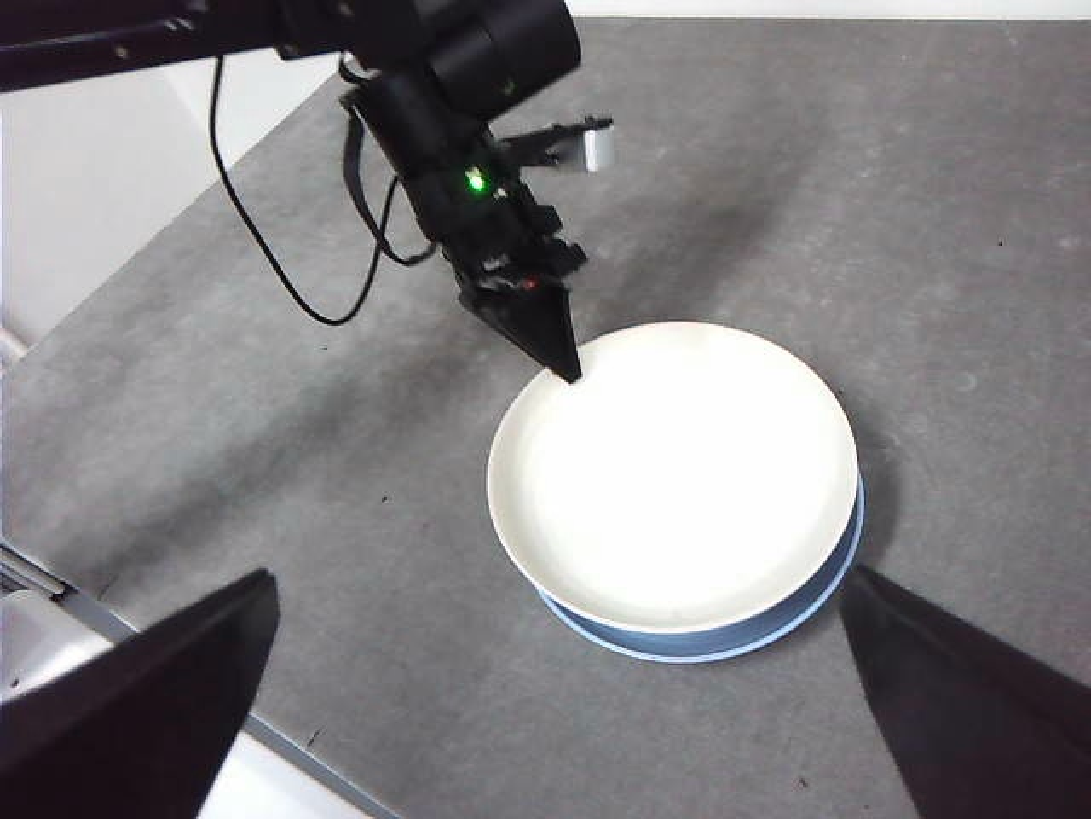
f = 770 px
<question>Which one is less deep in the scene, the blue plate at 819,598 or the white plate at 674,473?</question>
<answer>The blue plate.</answer>
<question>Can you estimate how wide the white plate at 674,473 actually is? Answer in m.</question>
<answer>0.200 meters.</answer>
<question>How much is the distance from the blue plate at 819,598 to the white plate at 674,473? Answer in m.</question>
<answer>0.108 meters.</answer>
